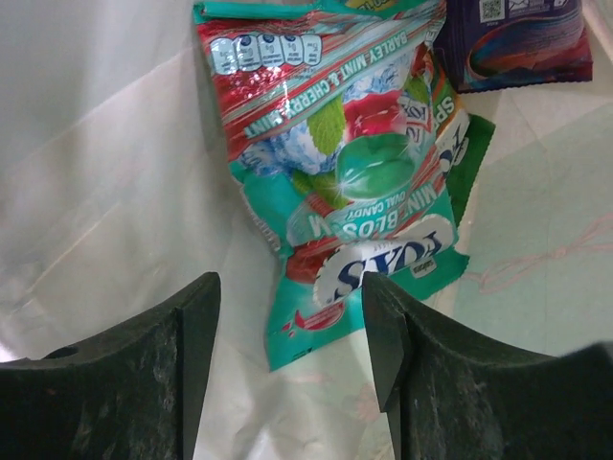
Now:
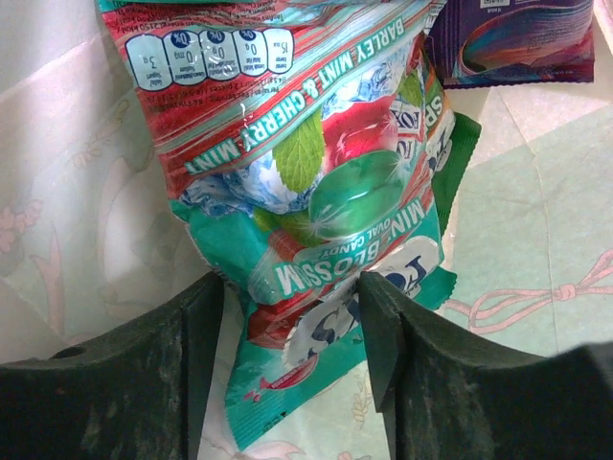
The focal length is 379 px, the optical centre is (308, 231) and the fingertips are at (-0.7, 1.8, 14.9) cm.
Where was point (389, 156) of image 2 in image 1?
[399, 138]
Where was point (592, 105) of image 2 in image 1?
[596, 102]
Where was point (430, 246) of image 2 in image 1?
[444, 224]
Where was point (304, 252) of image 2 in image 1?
[334, 213]
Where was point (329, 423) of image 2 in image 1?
[354, 360]
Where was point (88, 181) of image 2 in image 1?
[175, 151]
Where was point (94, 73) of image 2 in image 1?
[185, 73]
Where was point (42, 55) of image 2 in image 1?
[155, 59]
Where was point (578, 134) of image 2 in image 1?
[584, 128]
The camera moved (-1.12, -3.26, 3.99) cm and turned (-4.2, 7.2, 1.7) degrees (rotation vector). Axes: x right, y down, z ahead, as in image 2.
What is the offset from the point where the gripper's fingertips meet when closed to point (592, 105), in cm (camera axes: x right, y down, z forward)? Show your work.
In image 1: (596, 102)
Lens distortion: small
With the camera's turn undone = (596, 102) rotated by (4.2, -7.2, -1.7) degrees = (530, 75)
Shift in x = 530 − 592 = -62 px
Pixels from centre = 530 − 308 = 222 px
Depth = (focal length × move right − pixels from centre × move ahead) / shift = (379 × (-1.12) − 222 × 3.99) / (-62) = (-424.48 − 885.78) / (-62) = -1310.26 / (-62) = 21.1 cm
Right of the camera ≈ 16.1 cm
Down from the camera ≈ -7.1 cm
From the fingertips = (right, down, depth) − fingertips = (16.1, -7.1, 21.1) − (-0.7, 1.8, 14.9) = (16.8, -8.9, 6.2) cm
Would the fingertips close on that exact spot? no
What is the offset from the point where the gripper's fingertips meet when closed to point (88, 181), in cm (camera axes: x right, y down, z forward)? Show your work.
In image 1: (175, 151)
Lens distortion: small
With the camera's turn undone = (175, 151) rotated by (4.2, -7.2, -1.7) degrees = (113, 121)
Shift in y = 121 − 181 = -60 px
Pixels from centre = 121 − 231 = -110 px
Depth = (focal length × move down − pixels from centre × move ahead) / shift = (379 × (-3.26) − (-110) × 3.99) / (-60) = (-1235.54 − (-438.9)) / (-60) = -796.64 / (-60) = 13.3 cm
Right of the camera = (x − centre x) × depth / focal length = (88 − 308) × 13.3 / 379 = -7.7 cm
Down from the camera = (y − centre y) × depth / focal length = (181 − 231) × 13.3 / 379 = -1.8 cm
From the fingertips = (right, down, depth) − fingertips = (-7.7, -1.8, 13.3) − (-0.7, 1.8, 14.9) = (-7.0, -3.6, -1.6) cm
Would the fingertips close on that exact spot? no
